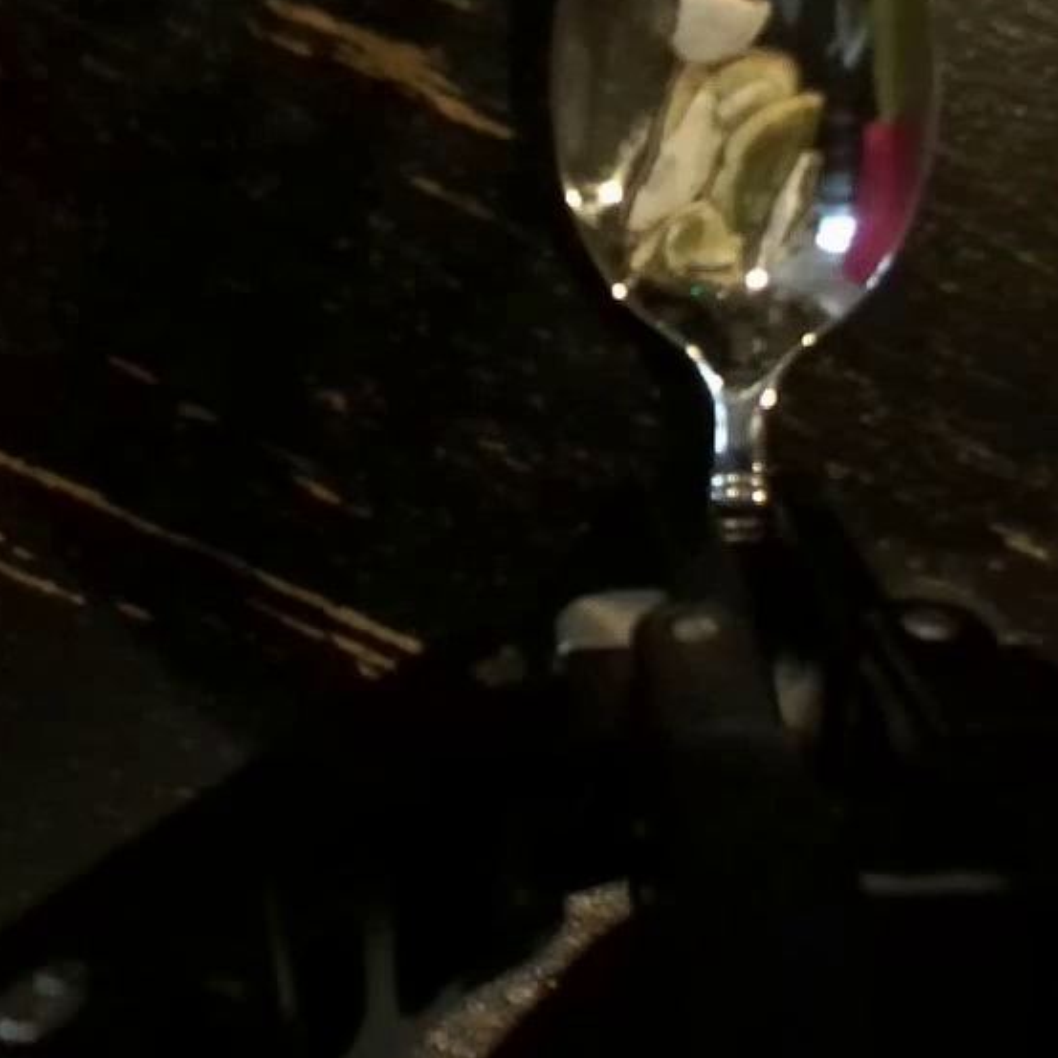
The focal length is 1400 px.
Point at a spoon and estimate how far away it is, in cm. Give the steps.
Pixel: (745, 43)
Edges: (553, 128), (934, 128)
Span in the image = 934 − 553 = 381 px
True span ≈ 4.2 cm
Depth = focal length × true span ÷ span in the image = 1400 × 4.2 ÷ 381 = 15.4 cm
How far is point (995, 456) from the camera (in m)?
0.17
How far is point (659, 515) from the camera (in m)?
0.16
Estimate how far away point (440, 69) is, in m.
0.17
